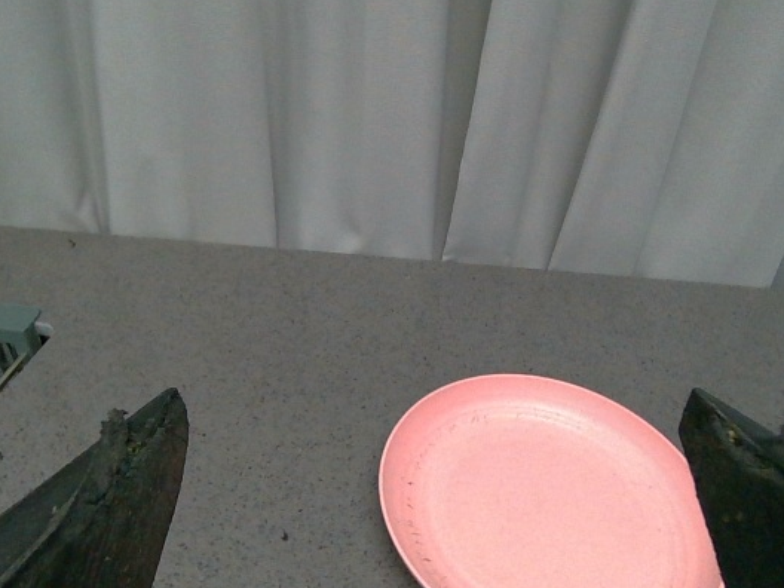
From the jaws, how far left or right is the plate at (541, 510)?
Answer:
0.107 meters to the right.
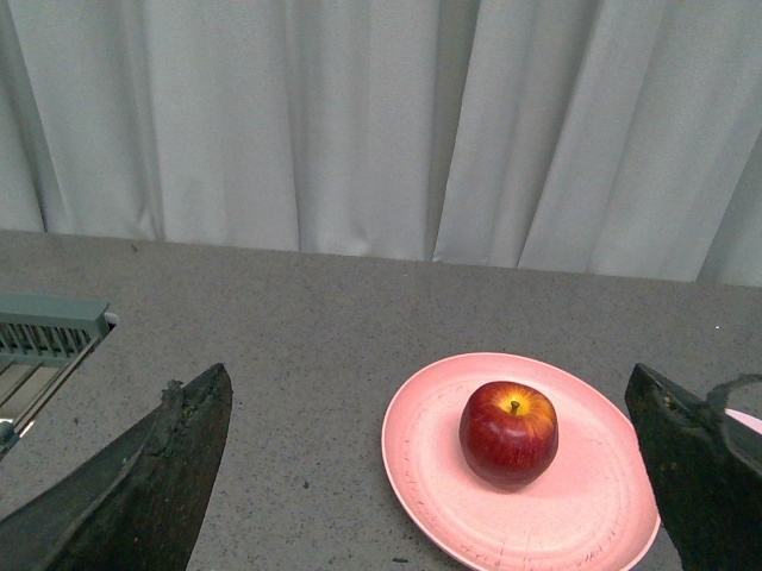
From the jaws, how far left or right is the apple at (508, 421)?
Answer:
0.087 meters to the right.
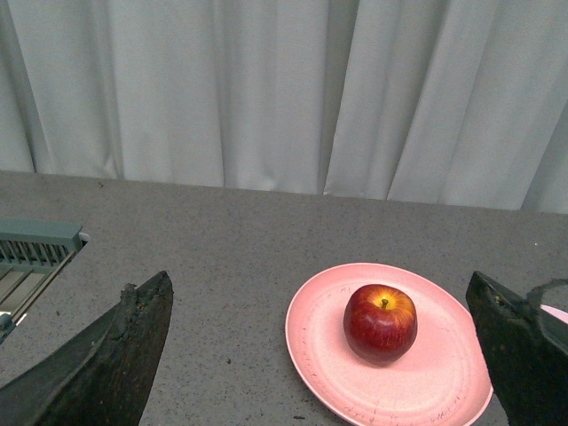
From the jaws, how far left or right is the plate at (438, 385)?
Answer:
0.154 meters to the right.
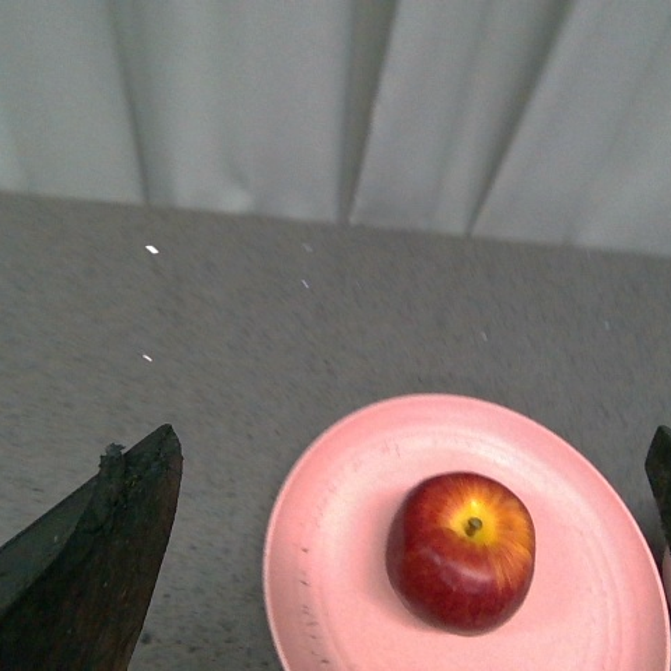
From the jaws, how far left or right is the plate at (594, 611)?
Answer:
0.129 meters to the right.
